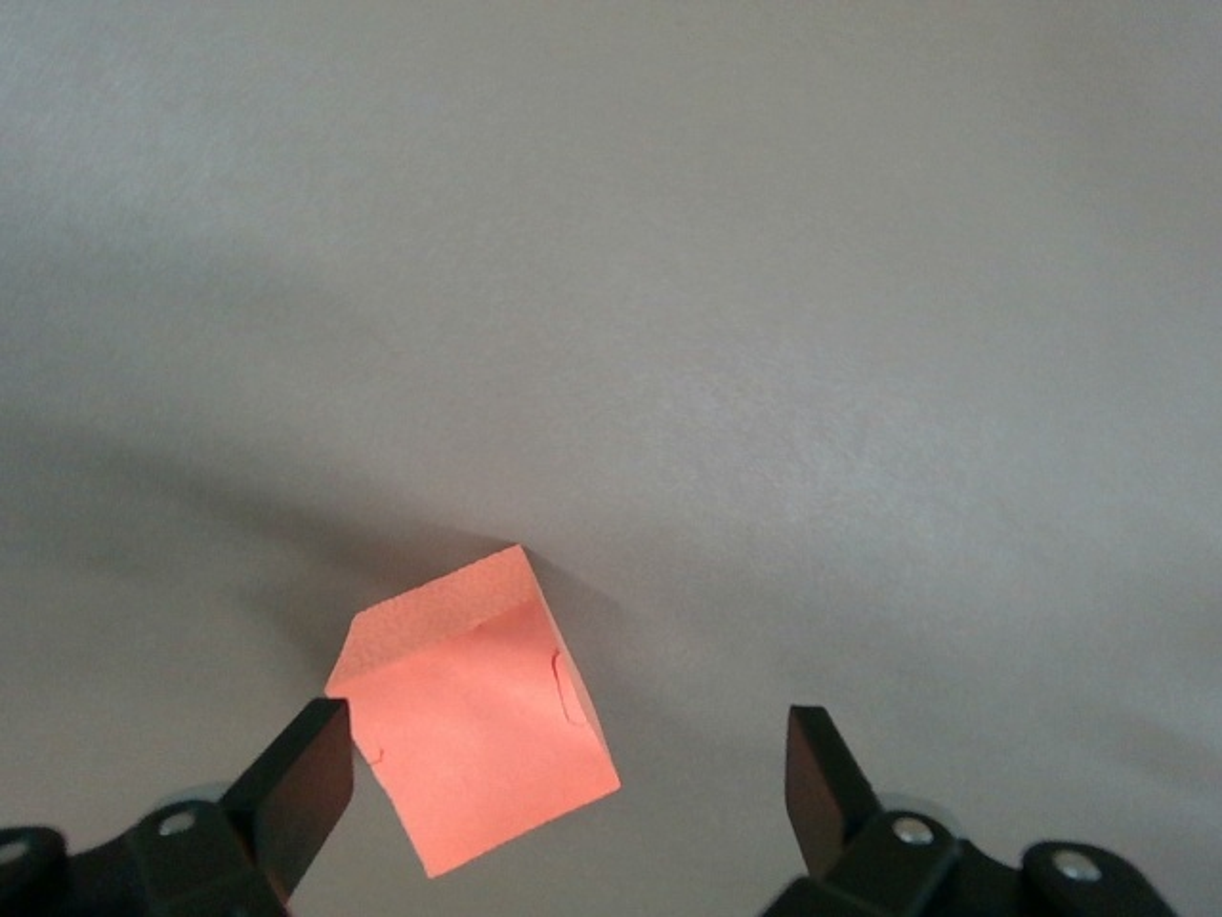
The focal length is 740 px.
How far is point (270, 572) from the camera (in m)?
0.23
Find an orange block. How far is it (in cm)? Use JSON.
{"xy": [478, 717], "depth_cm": 19.3}
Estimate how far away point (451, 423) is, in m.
0.24
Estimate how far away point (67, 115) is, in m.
0.21
